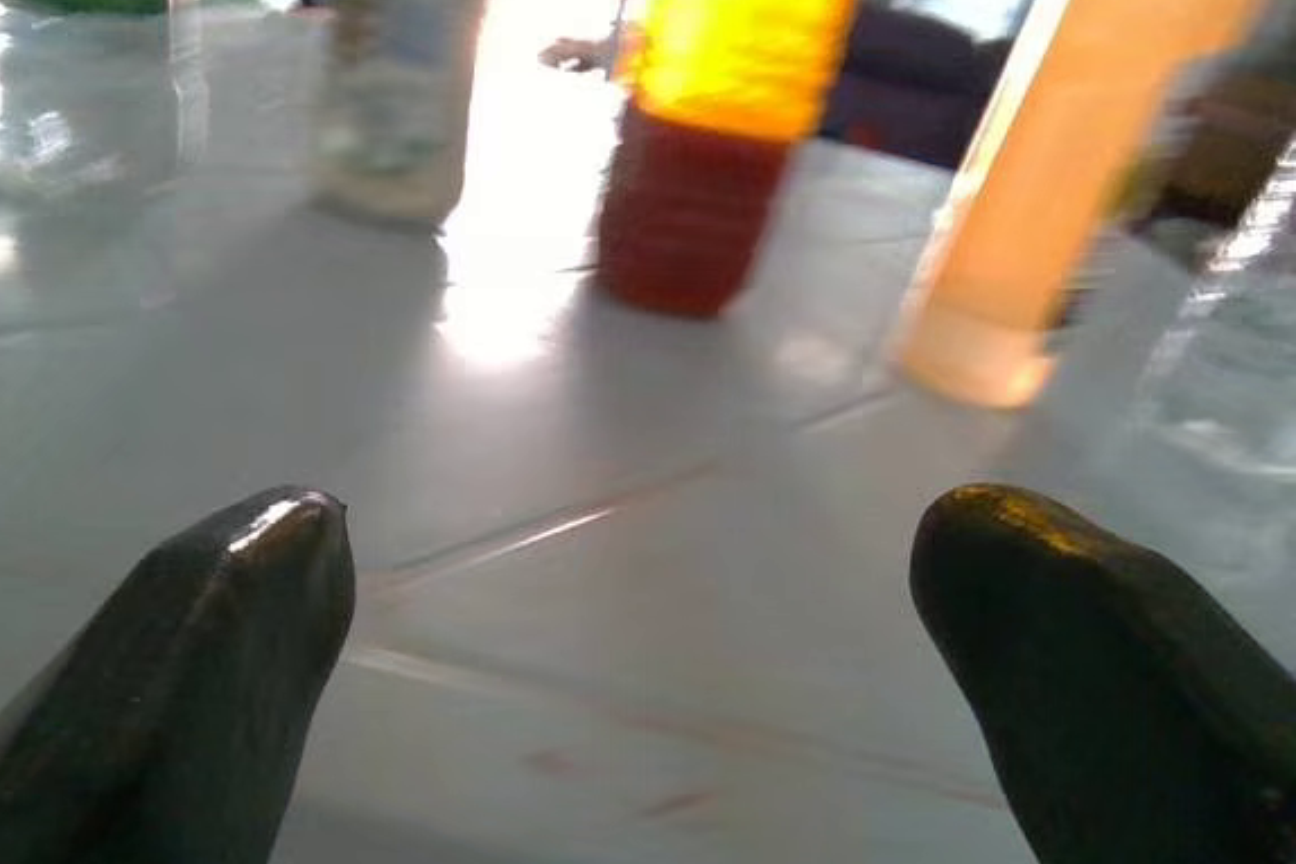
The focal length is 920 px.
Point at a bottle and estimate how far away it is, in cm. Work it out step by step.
Location: (750, 7)
Edge pixels: (632, 84), (809, 131)
Apparent size = sqrt((809 - 632)^2 + (131 - 84)^2) = 183 px
True size ≈ 6.2 cm
Depth = focal length * true size / apparent size = 920 * 6.2 / 183 = 31.2 cm
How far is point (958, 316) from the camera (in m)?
0.32
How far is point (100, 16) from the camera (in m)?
0.27
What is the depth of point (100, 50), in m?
0.28
